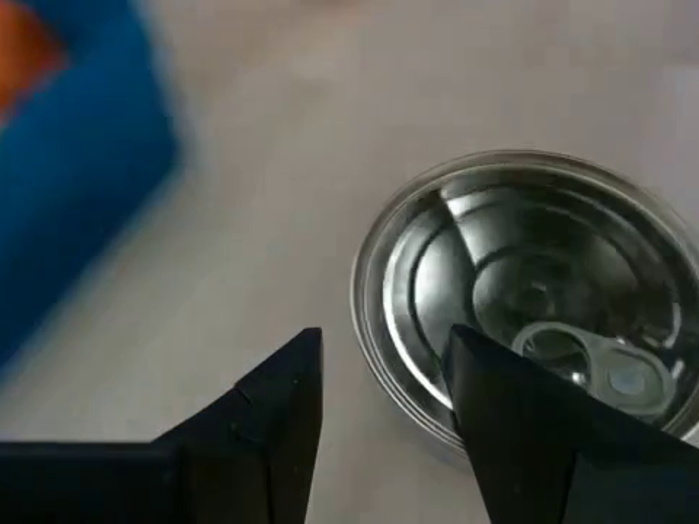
Pixel column 112, row 302 has a depth from the camera of 20.8 cm.
The actual distance between pixel column 213, row 198 and pixel column 498, row 370 is close to 17.8 cm.
Measured point to point, pixel column 176, row 255 and pixel column 492, row 371 are 16.9 cm apart.
From the viewpoint of this photo, pixel column 213, row 198 is 22.7 cm away.
Measured from the camera, pixel column 492, row 371 is 8.4 cm away.
